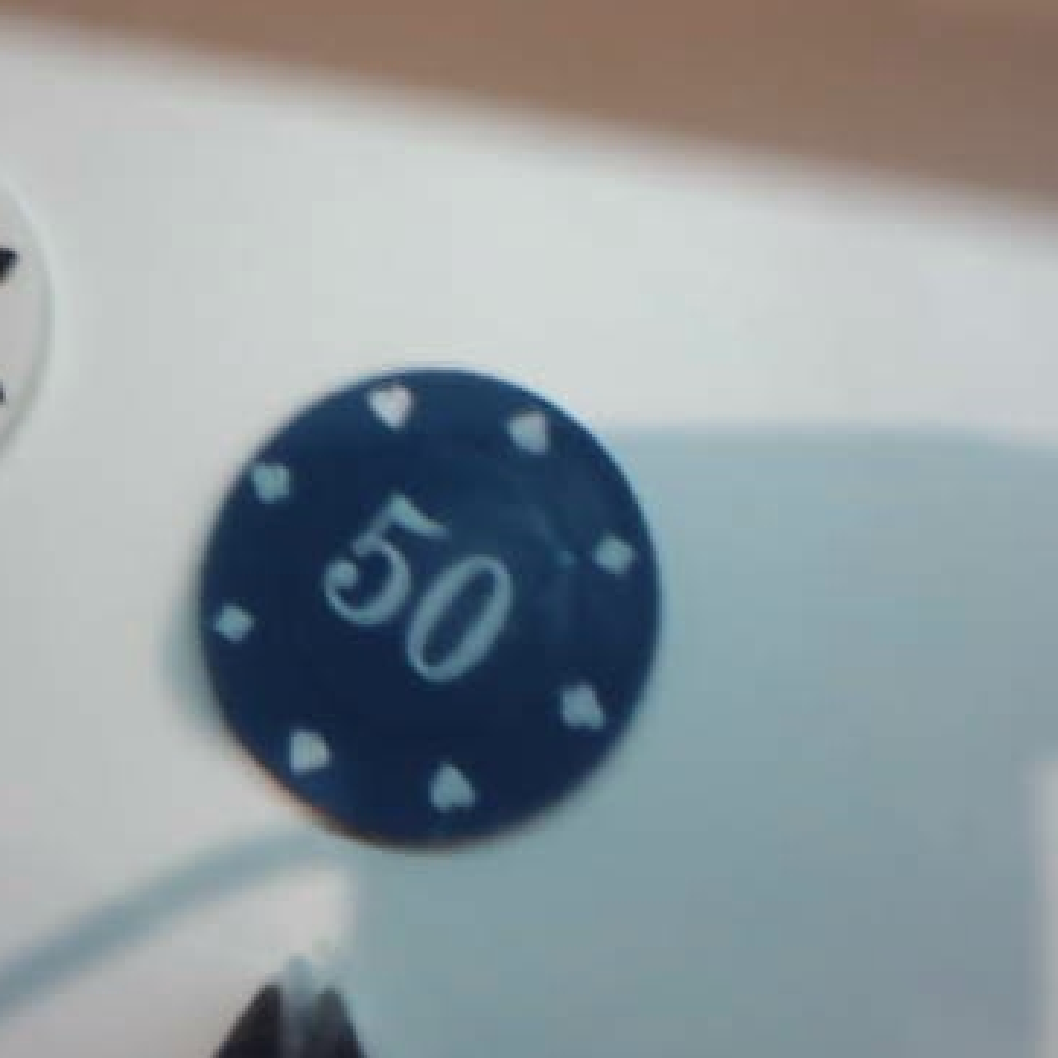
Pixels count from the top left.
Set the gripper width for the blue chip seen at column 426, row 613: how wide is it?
3.8 cm

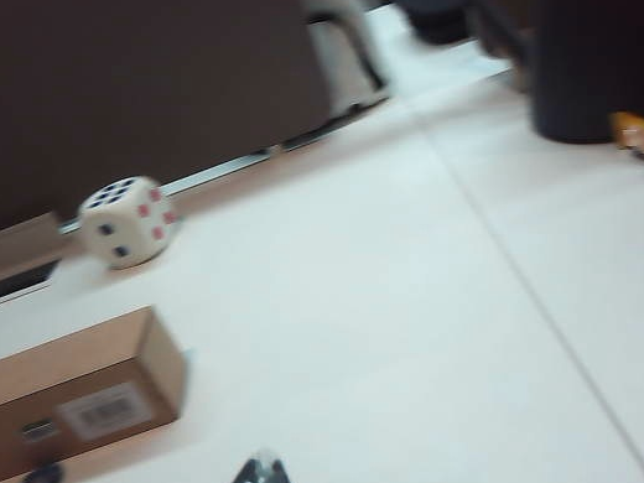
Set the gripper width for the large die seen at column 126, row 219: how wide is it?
10.9 cm

